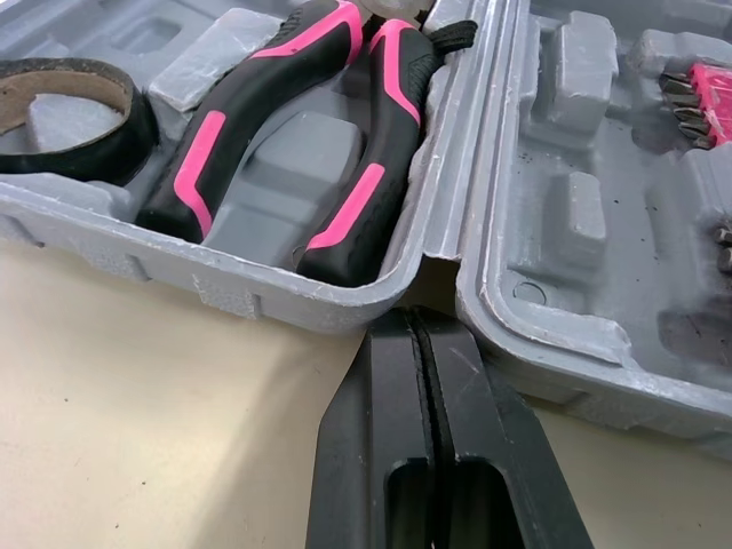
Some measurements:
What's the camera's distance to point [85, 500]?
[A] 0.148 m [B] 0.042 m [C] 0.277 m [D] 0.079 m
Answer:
[D]
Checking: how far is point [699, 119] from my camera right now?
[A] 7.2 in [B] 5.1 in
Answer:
[B]
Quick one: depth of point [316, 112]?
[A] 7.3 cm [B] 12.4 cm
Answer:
[B]
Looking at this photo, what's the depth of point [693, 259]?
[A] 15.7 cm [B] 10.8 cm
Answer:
[B]
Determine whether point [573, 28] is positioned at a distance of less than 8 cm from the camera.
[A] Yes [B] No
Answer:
[B]
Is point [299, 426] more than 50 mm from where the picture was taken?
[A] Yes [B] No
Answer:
[A]
